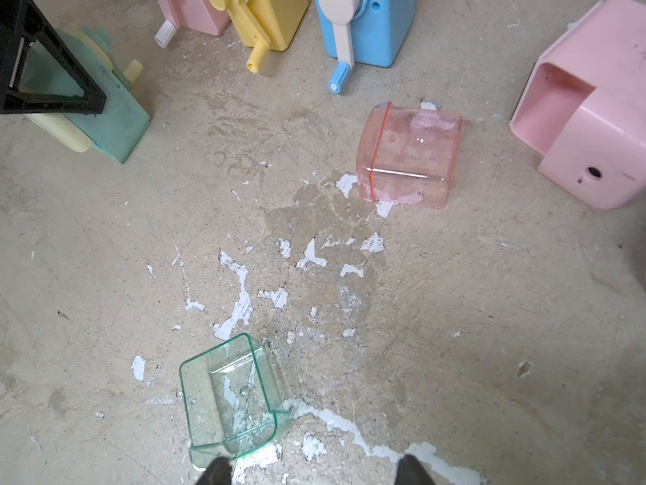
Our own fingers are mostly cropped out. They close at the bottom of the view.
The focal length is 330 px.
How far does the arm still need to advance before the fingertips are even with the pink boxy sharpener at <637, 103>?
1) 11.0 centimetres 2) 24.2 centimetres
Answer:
1
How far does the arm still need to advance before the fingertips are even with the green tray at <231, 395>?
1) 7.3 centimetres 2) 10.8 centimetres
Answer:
2
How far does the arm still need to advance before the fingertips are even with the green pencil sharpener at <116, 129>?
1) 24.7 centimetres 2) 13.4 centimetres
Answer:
1
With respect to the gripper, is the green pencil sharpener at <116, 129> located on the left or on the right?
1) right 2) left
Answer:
2
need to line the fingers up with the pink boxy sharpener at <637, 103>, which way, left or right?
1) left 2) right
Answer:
2
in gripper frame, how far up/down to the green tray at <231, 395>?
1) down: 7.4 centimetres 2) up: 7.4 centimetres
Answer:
1
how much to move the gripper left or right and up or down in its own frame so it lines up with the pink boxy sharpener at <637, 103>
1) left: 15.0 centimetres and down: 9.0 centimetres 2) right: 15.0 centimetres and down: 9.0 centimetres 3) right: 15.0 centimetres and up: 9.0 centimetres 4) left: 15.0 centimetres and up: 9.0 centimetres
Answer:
3
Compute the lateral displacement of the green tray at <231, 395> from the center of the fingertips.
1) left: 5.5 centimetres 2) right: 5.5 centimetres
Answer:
1
